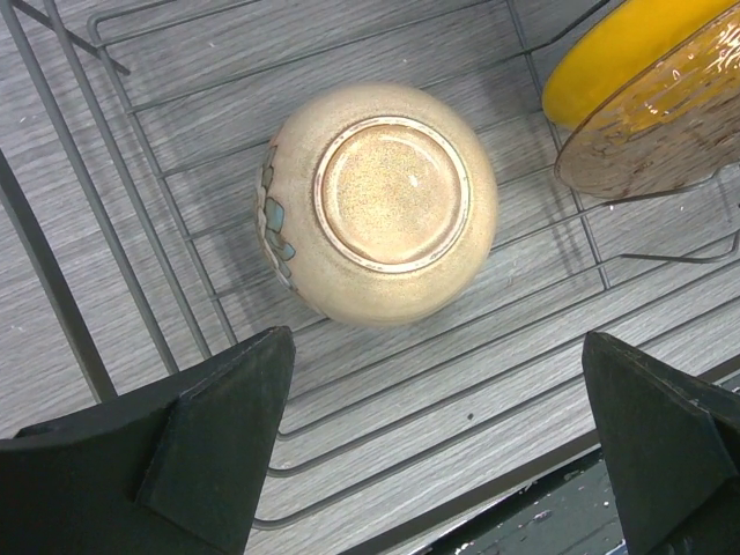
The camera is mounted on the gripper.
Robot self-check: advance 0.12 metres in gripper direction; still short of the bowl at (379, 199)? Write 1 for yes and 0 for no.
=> 0
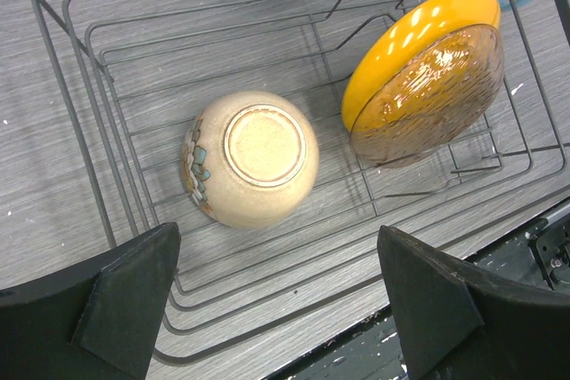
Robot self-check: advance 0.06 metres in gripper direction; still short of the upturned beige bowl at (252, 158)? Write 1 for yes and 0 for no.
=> 1
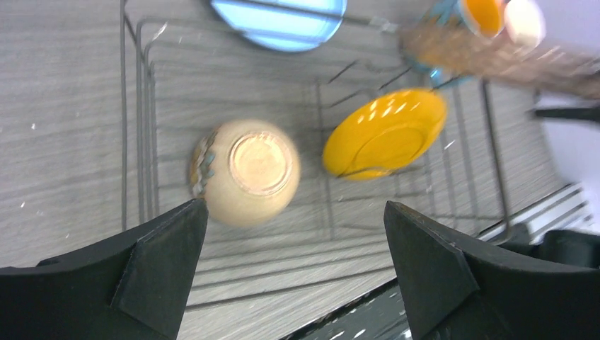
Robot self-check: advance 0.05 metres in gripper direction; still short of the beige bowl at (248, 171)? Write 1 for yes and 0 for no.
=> 1
